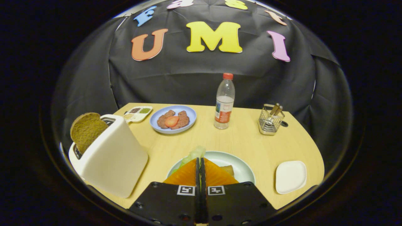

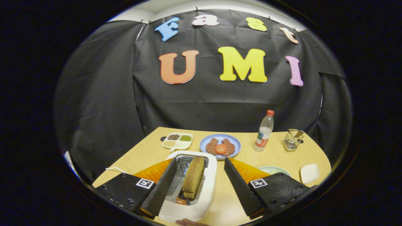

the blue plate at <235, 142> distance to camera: 50.2 cm.
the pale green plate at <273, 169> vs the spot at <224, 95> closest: The pale green plate at <273, 169>.
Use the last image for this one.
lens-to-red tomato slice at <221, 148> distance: 44.8 cm.
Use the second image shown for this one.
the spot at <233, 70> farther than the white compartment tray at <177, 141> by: 12.7 cm.
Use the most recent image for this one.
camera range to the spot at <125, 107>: 61.3 cm.
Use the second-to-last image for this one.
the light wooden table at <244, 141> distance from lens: 33.9 cm.
